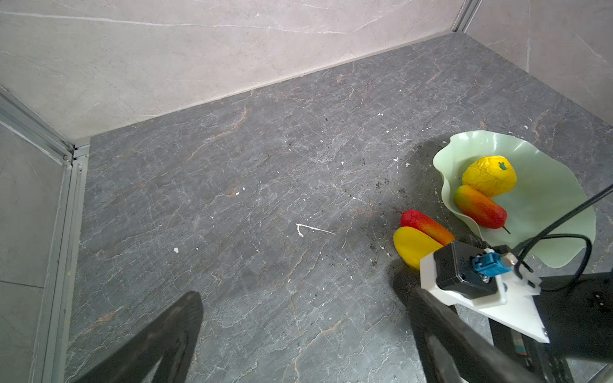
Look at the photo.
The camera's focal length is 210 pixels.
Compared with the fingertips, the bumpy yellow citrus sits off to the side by 31.1cm right.
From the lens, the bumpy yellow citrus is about 35.7cm away.
